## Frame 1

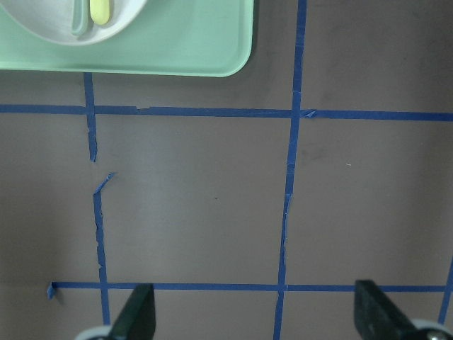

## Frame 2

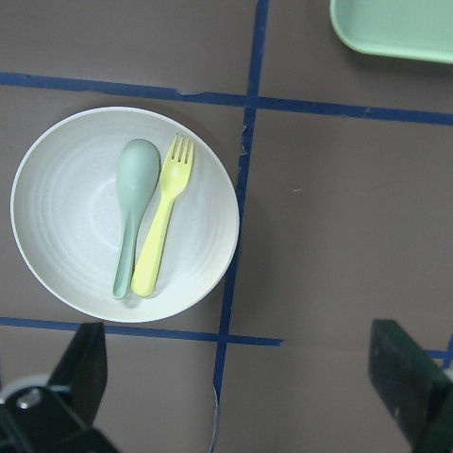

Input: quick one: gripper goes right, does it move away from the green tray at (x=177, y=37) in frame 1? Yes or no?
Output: Yes
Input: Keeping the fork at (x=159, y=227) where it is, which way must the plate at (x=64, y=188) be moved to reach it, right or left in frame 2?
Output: Right
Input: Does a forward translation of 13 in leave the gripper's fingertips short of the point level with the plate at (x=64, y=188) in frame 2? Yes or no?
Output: No
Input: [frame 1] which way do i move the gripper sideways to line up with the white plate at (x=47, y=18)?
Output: Left
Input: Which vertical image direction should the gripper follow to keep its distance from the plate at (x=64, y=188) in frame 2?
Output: Down
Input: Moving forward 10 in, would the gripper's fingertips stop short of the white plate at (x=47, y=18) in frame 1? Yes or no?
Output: No
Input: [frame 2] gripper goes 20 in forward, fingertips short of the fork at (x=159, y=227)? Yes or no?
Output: No
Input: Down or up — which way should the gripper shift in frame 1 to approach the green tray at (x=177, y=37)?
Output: Up
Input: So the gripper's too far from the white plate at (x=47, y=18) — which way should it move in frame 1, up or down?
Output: Up
